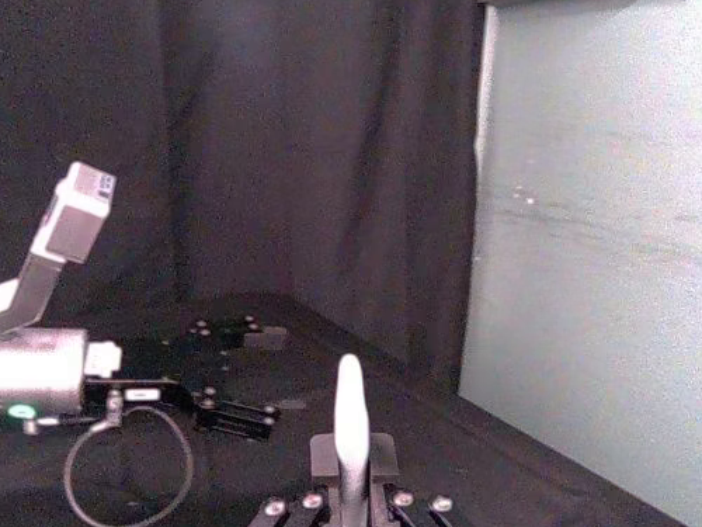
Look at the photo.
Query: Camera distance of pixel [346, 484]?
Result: 141 mm
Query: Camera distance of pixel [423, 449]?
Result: 522 mm
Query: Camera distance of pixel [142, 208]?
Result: 707 mm
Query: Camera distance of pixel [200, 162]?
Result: 726 mm
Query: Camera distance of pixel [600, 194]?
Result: 757 mm
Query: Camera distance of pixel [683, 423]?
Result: 738 mm
